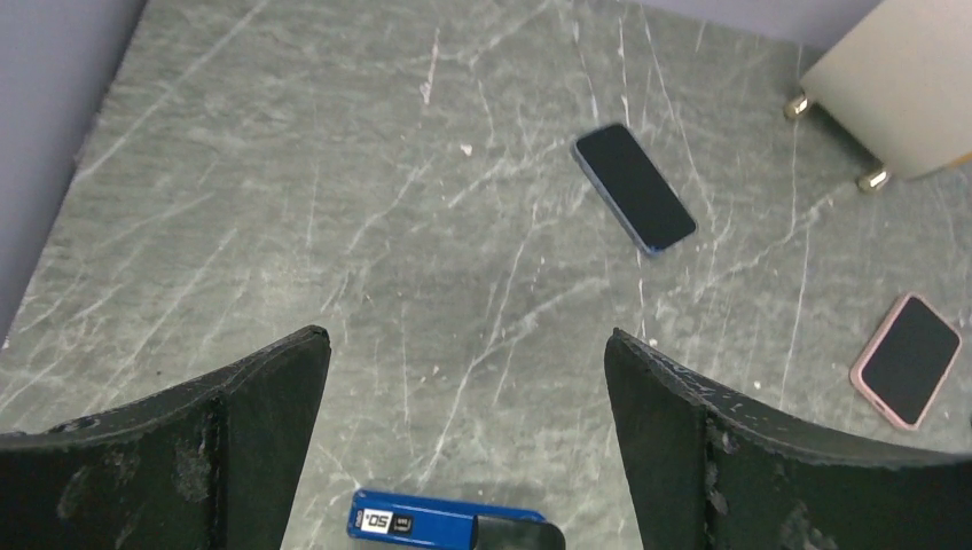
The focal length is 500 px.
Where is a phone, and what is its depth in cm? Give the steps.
Position in the image: (902, 367)
Edges: (873, 338), (941, 384)
Size in the image = √((941 − 873)² + (384 − 338)²) = 82 px
True size ≈ 8.5 cm
Distance = focal length × true size ÷ size in the image = 500 × 8.5 ÷ 82 = 51.8 cm
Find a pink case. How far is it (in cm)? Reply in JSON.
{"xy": [865, 390], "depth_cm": 48.9}
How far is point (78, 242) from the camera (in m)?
0.39
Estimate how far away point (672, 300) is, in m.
0.48
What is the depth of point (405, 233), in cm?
44.8
